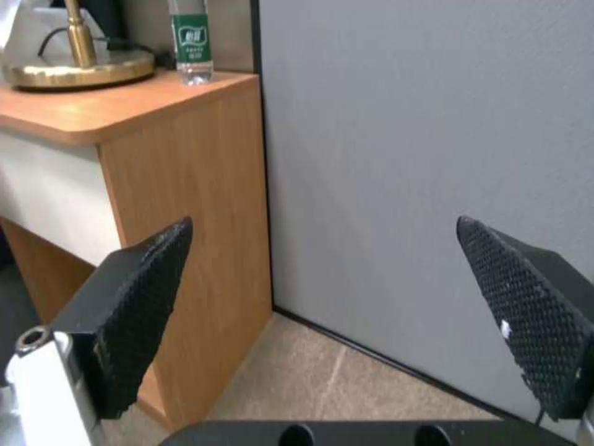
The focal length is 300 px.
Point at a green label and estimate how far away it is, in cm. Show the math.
Pixel: (190, 26)
Endpoints: (174, 40), (208, 36)
Apparent size = sqrt((208 - 174)^2 + (40 - 36)^2) = 34 px
Physical size: about 5.4 cm
Distance from the camera = focal length * physical size / apparent size = 300 * 5.4 / 34 = 47.6 cm
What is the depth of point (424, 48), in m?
0.424
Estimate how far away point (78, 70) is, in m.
0.472
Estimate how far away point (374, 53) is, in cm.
46.0
